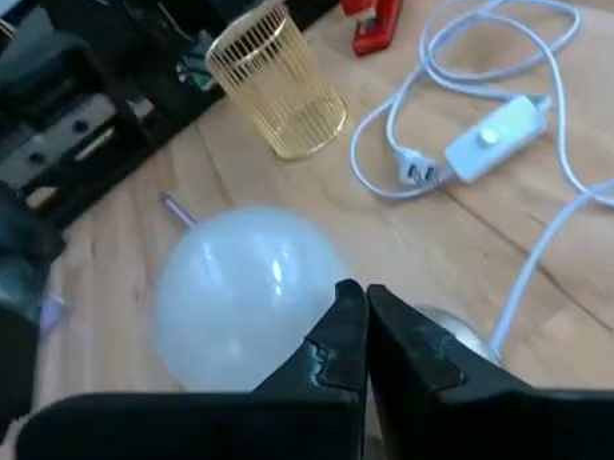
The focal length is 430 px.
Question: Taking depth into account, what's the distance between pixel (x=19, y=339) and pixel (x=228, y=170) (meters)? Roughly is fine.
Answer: 0.32

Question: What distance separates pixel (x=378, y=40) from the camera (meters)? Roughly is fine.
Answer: 0.41

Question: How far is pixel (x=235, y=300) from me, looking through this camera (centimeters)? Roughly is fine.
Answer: 12

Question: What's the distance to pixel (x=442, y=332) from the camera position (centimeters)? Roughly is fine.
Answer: 8

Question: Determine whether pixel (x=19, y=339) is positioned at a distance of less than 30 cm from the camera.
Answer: yep

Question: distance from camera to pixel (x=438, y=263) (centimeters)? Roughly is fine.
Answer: 25

